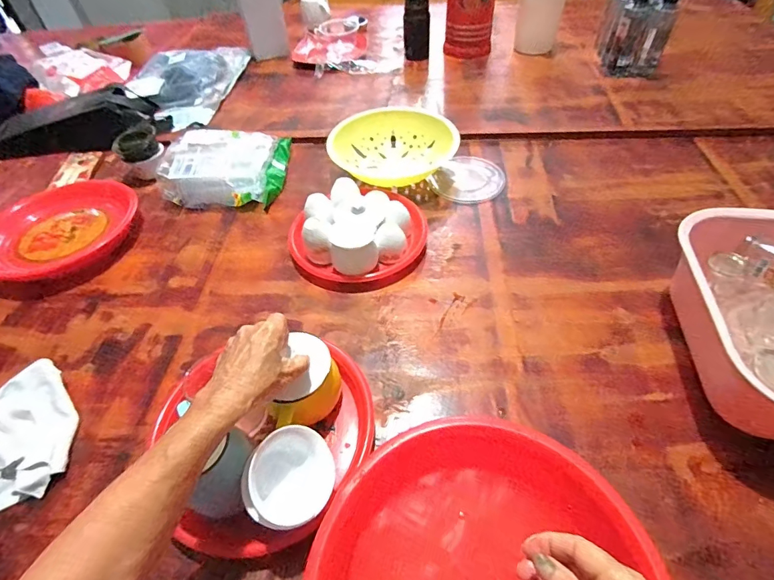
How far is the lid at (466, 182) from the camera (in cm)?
80.6
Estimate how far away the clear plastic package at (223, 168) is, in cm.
82.1
